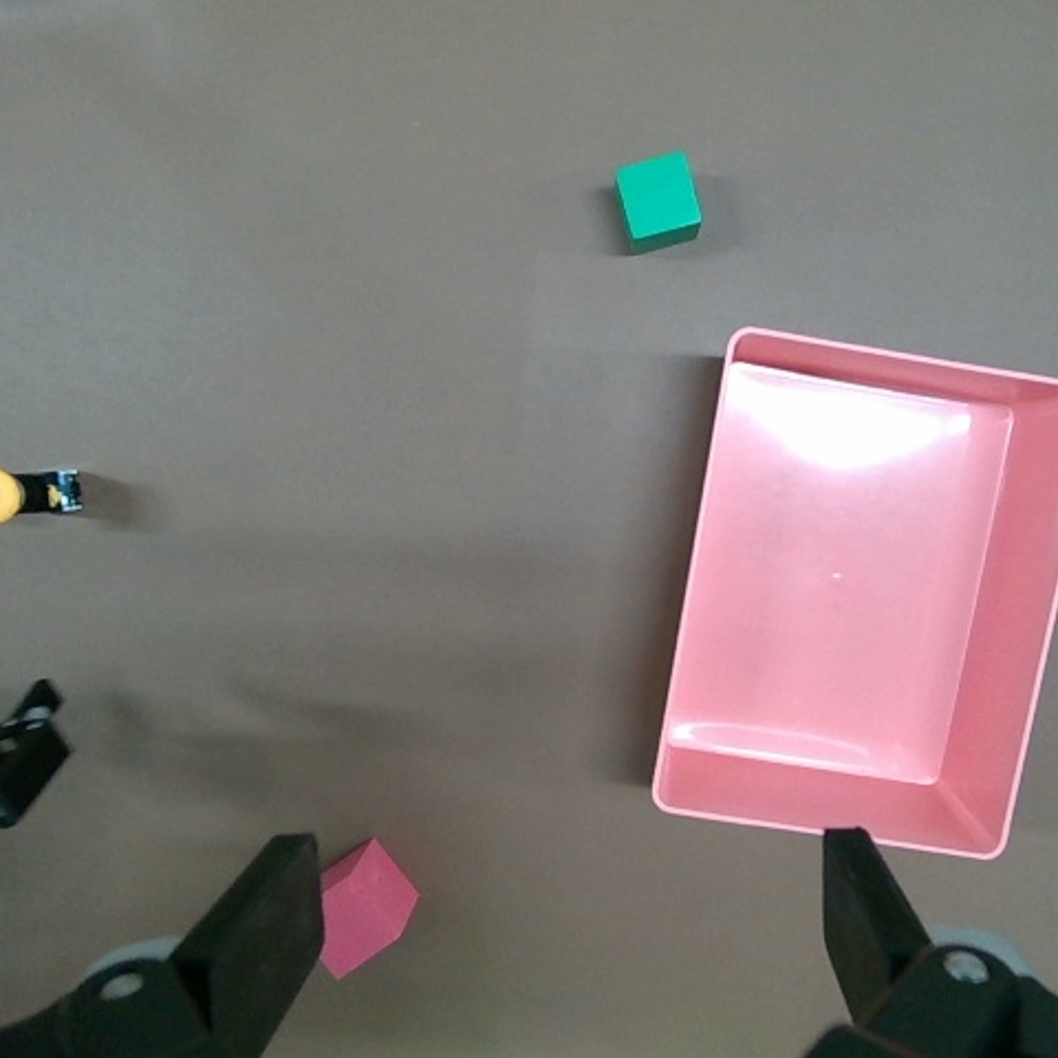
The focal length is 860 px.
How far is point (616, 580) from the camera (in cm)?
64.7
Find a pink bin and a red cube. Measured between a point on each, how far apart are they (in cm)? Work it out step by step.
Pink bin: pixel (1032, 640), depth ≈ 57.1 cm
Red cube: pixel (364, 904), depth ≈ 60.6 cm
Gap in the image plane ≈ 50.0 cm
Depth gap = 60.6 − 57.1 = 3.5 cm
Total distance = √(gap in the image plane² + depth gap²) = √(50.0² + 3.5²) = 50.1 cm
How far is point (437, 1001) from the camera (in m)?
0.685
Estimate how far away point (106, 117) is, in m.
0.607
